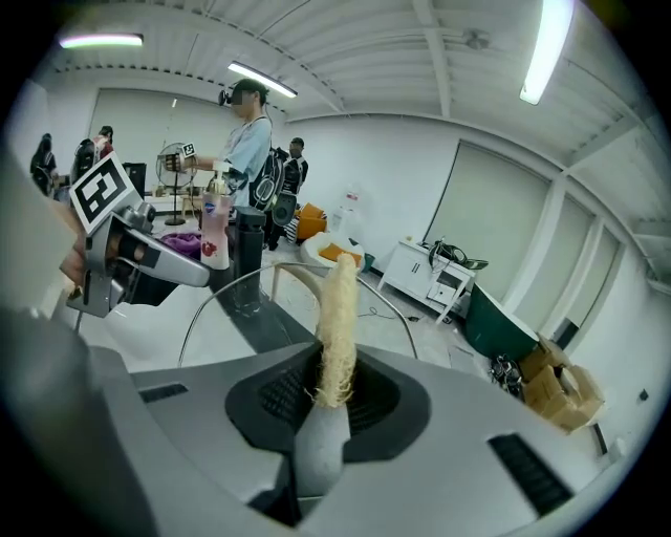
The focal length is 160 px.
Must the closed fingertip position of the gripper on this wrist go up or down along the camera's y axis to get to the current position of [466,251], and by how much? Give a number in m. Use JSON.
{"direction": "up", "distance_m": 0.274}

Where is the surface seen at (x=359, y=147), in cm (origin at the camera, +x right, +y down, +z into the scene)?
(35.8, -216.7, 245.1)

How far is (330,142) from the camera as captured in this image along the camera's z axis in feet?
8.945

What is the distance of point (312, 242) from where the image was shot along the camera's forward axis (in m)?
2.292

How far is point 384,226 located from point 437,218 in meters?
0.839

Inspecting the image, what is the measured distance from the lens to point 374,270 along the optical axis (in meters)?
2.710

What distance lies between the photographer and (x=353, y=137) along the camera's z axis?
8.084 ft

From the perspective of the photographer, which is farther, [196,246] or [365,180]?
[365,180]

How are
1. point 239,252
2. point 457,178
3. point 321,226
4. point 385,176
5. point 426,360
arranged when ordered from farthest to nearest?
point 321,226 > point 385,176 > point 457,178 > point 426,360 > point 239,252

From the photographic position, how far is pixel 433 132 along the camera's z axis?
1764mm

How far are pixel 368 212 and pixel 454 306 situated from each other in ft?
6.542

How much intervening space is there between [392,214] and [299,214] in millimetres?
1870

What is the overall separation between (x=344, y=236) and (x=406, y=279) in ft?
3.910

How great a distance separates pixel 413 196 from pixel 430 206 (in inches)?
11.53

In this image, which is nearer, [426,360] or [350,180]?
[426,360]

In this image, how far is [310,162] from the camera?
307.5 cm

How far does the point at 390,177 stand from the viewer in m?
2.284

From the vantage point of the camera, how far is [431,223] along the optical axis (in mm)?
2130

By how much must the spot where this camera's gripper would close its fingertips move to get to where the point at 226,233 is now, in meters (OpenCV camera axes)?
(-0.246, -0.127, 0.200)

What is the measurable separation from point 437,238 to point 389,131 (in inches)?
77.56

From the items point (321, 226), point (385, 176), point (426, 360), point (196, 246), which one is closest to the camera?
point (196, 246)

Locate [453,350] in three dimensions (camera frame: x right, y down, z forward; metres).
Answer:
(1.221, 0.906, 1.346)

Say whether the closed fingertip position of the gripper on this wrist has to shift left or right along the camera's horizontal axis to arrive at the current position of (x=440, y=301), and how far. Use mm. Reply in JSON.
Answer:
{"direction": "right", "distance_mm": 1253}

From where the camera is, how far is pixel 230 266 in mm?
383

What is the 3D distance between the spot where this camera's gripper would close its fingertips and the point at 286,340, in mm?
182

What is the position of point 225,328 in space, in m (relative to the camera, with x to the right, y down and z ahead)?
(-0.199, 0.110, 0.230)

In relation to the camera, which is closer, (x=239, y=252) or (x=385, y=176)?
(x=239, y=252)
